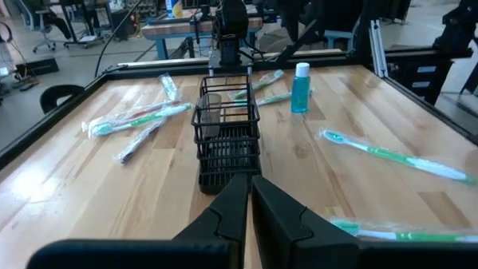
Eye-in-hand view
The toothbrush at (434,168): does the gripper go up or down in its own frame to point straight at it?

Down

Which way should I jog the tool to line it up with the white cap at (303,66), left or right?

Right

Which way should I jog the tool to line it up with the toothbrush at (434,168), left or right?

Right

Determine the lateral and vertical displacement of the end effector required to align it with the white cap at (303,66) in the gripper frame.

Right: 126 mm, then up: 32 mm

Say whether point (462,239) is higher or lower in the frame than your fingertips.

Lower

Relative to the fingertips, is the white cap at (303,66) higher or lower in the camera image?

Higher

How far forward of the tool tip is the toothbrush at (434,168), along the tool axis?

Roughly 200 mm

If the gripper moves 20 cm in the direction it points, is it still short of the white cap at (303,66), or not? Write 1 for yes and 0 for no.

1

